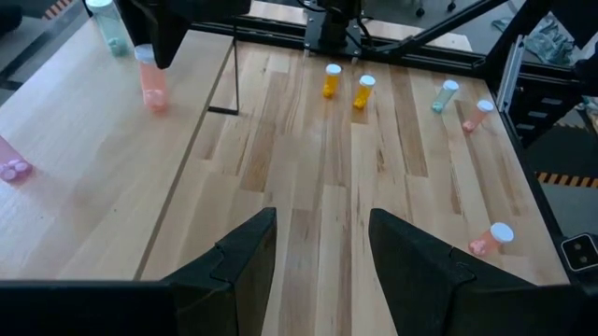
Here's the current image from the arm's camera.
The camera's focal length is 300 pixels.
As shown by the wrist cam, the gripper reaches the white cap near (x=503, y=233) in aim by moving down.
Along its own axes, the gripper should go toward the pink bottle near (x=152, y=103) by 17.4 cm left and 1.2 cm up.
In the gripper's forward direction, the gap from the tips to the white cap near (x=503, y=233) measures 24.4 cm.
Looking down the gripper's axis, the fingertips are behind the pink bottle near (x=152, y=103) by 24.0 cm.
